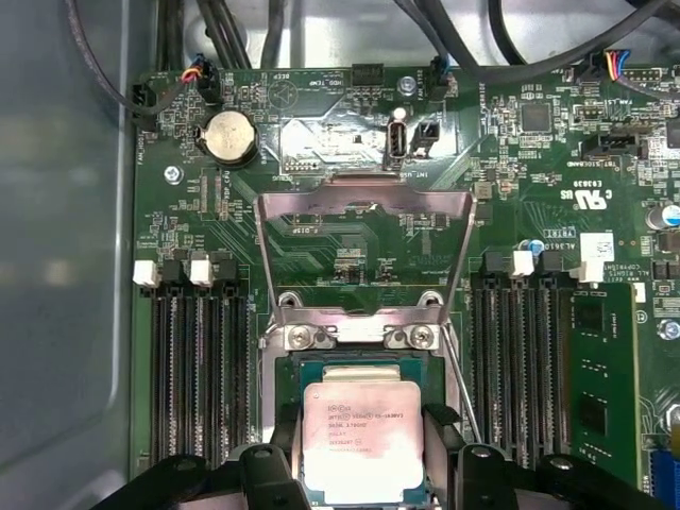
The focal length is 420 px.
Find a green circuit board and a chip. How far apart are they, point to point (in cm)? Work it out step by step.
Green circuit board: pixel (513, 146), depth ≈ 16.9 cm
Chip: pixel (534, 112), depth ≈ 16.9 cm
Difference across the image ≈ 1.7 cm
Depth difference = 16.9 − 16.9 = 0.0 cm
Distance = √(difference across the image² + depth difference²) = √(1.7² + 0.0²) = 1.7 cm
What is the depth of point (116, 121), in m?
0.16
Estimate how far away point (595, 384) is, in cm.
14.3
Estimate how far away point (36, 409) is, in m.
0.12
